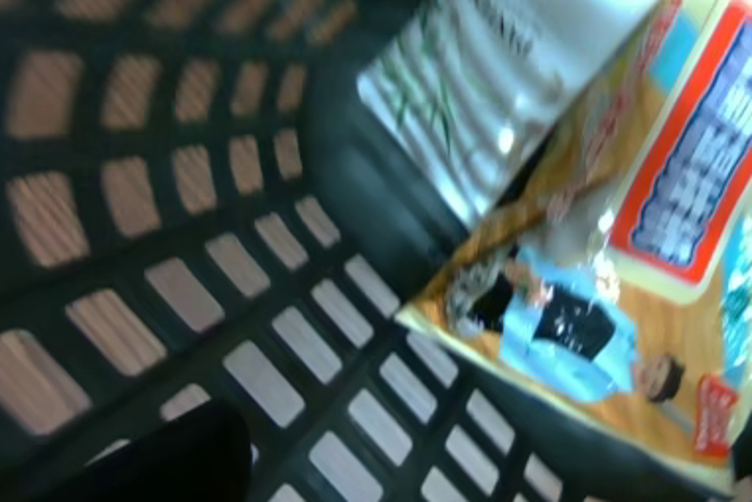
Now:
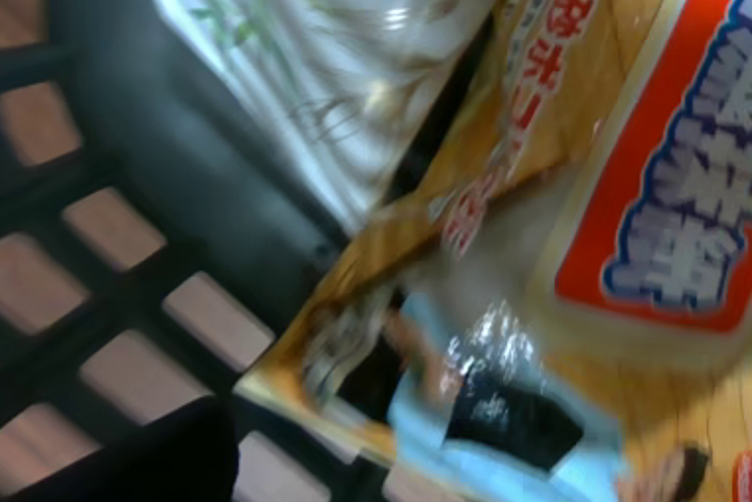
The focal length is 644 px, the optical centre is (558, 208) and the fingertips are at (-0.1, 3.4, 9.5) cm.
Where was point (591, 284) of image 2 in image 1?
[624, 239]
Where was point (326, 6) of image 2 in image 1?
[487, 94]
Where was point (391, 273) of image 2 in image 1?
[508, 239]
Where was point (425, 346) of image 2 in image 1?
[531, 274]
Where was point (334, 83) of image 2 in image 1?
[482, 135]
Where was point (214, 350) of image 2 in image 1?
[373, 303]
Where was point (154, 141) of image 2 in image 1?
[335, 176]
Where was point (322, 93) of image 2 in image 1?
[472, 141]
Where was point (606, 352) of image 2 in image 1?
[630, 283]
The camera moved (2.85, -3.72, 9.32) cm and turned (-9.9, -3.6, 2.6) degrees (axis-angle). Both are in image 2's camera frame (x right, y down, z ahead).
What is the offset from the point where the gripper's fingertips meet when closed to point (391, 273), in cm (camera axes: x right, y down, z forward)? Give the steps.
In image 1: (508, 239)
Lens distortion: small
Without the rotation = (508, 239) rotated by (9.9, 3.6, -2.6) degrees = (547, 129)
Disparity in x = 547 - 391 = 156 px
Pixels from centre = 547 - 558 = -11 px
Depth = (focal length * move right - pixels from centre * move ahead) / disparity = (644 * 2.85 - (-11) * 9.32) / 156 = (1835.4 - (-102.52)) / 156 = 1937.92 / 156 = 12.4 cm
Right of the camera = (x - centre x) * depth / focal length = (391 - 558) * 12.4 / 644 = -3.2 cm
Down from the camera = (y - centre y) * depth / focal length = (273 - 208) * 12.4 / 644 = 1.3 cm
Offset = (right, down, depth) - fingertips = (-3.2, 1.3, 12.4) - (-0.1, 3.4, 9.5) = (-3.1, -2.1, 2.9) cm
Between the fingers? no
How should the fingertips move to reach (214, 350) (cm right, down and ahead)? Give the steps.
In image 1: (373, 303)
Lens distortion: small
Without the rotation = (373, 303) rotated by (9.9, 3.6, -2.6) degrees = (420, 198)
Disparity in x = 420 - 214 = 206 px
Pixels from centre = 420 - 558 = -138 px
Depth = (focal length * move right - pixels from centre * move ahead) / disparity = (644 * 2.85 - (-138) * 9.32) / 206 = (1835.4 - (-1286.16)) / 206 = 3121.56 / 206 = 15.2 cm
Right of the camera = (x - centre x) * depth / focal length = (214 - 558) * 15.2 / 644 = -8.1 cm
Down from the camera = (y - centre y) * depth / focal length = (350 - 208) * 15.2 / 644 = 3.4 cm
Offset = (right, down, depth) - fingertips = (-8.1, 3.4, 15.2) - (-0.1, 3.4, 9.5) = (-8.0, 0.0, 5.7) cm
Between the fingers? no
